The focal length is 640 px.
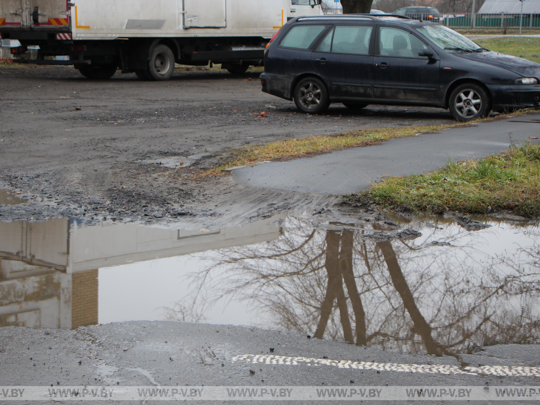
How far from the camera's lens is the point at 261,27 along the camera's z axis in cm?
2008

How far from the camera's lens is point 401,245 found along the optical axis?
516 cm

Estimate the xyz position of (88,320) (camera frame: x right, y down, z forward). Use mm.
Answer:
(-1091, 709, 3840)

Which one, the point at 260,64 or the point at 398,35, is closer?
the point at 398,35

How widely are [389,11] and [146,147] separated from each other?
244 feet

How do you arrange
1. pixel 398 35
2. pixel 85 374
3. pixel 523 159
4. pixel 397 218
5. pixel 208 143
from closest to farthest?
pixel 85 374 → pixel 397 218 → pixel 523 159 → pixel 208 143 → pixel 398 35

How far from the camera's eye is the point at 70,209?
19.9 feet

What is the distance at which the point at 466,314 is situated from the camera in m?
3.95

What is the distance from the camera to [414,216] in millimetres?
5917

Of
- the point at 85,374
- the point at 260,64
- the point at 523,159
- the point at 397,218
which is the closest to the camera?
the point at 85,374

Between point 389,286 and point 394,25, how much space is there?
8.02 metres

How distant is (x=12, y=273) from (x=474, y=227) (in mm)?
3802

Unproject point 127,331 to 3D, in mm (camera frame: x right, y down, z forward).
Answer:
(-825, 748, 3698)

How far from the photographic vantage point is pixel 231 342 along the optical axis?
140 inches

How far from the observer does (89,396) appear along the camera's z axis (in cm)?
296

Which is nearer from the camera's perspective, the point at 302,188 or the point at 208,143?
the point at 302,188

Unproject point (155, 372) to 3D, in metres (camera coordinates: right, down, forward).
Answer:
(-0.57, 0.85, 3.19)

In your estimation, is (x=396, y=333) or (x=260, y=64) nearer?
(x=396, y=333)

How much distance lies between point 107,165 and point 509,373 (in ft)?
19.1

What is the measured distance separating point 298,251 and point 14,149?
537 cm

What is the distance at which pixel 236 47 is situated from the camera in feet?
65.7

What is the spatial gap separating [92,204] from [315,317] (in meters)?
3.15

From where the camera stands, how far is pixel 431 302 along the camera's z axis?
413cm
